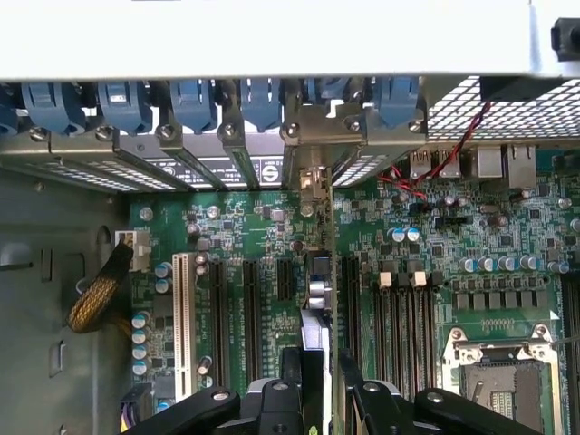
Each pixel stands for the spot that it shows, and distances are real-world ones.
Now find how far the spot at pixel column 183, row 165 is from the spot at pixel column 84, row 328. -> About 86 mm
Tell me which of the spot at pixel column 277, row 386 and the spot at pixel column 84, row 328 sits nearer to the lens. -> The spot at pixel column 277, row 386
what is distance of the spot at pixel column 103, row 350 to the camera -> About 199 mm
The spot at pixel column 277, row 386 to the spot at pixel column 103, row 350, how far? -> About 144 mm
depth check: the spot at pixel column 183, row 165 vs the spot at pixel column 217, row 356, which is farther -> The spot at pixel column 217, row 356
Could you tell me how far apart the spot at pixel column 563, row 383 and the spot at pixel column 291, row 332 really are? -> About 179 mm
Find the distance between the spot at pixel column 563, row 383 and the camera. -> About 228 mm
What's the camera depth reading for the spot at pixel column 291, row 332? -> About 224 mm
